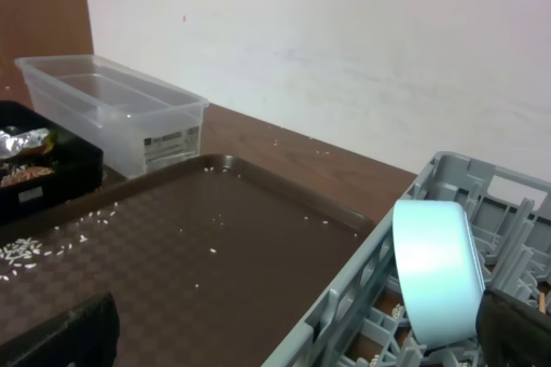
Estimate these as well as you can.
Lengthwise, the light blue cup comes in at around 99 mm.
To fit around the light blue cup, the fingers should spread 53 mm.
